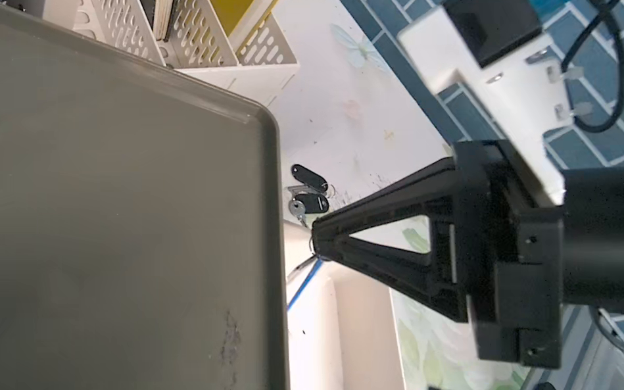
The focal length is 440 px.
The range offset of the spot at pixel [195, 150] beyond the spot at pixel [13, 127] is 4.7 centimetres.
The estimated depth of the spot at pixel [484, 291] from the camera is 21.6 centimetres.
The straight-line distance between the spot at pixel [13, 127] and the spot at pixel [98, 336] is 7.6 centimetres.
Along the optical axis, the spot at pixel [496, 73] lies beyond the spot at pixel [98, 336] by 6.4 centimetres.
For the spot at pixel [575, 178] versus the spot at pixel [383, 337], the deeper object is the spot at pixel [383, 337].
The distance separating the spot at pixel [383, 337] and the spot at pixel [195, 150] is roughly 22.7 centimetres.
The segment joining the spot at pixel [496, 73] and the spot at pixel [575, 178] has a length of 6.2 centimetres.
